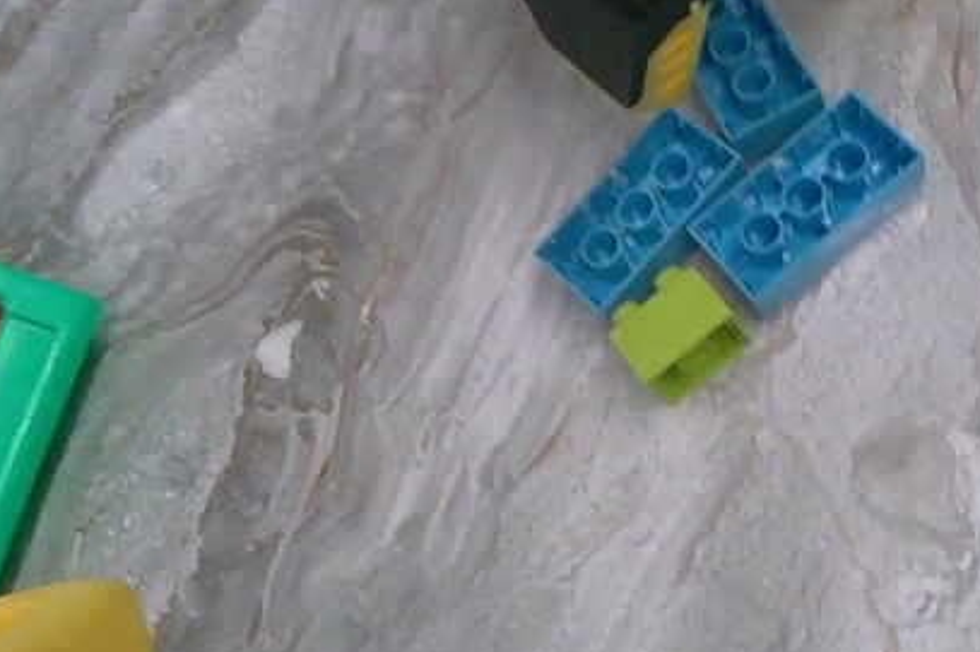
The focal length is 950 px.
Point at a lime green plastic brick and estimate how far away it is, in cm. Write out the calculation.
Pixel: (677, 335)
Edges: (633, 370), (718, 299)
Apparent size = √((718 - 633)² + (370 - 299)²) = 111 px
Physical size ≈ 3.1 cm
Distance from the camera = focal length × physical size / apparent size = 950 × 3.1 / 111 = 26.5 cm
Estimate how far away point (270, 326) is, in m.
0.347
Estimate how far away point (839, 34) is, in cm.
31.0
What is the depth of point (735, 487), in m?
0.275
